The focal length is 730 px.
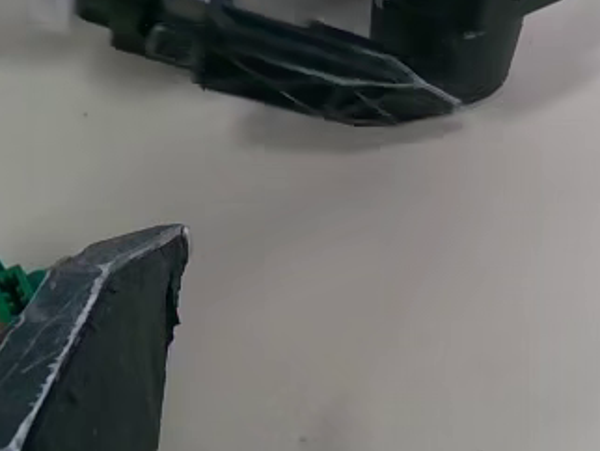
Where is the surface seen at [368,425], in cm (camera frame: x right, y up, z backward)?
(1.5, -4.3, -16.4)

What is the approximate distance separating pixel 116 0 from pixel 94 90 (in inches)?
1.56

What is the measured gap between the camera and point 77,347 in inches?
2.76

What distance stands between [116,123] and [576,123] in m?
0.136

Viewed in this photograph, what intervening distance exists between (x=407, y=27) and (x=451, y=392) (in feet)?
0.317

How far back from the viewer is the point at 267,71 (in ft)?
0.639

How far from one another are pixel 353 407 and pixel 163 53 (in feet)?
0.337

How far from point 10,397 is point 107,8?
0.150 metres

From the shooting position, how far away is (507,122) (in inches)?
8.46

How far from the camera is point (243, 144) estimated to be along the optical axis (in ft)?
0.694

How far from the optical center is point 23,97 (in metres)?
0.225

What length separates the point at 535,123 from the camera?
8.43 inches

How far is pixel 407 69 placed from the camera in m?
0.199

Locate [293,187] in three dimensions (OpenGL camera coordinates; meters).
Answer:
(-0.001, 0.011, -0.203)

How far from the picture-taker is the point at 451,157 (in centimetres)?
20.7

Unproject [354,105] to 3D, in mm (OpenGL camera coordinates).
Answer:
(16, 33, -203)

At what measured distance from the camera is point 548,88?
0.732ft

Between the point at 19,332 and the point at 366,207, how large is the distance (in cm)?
13.5
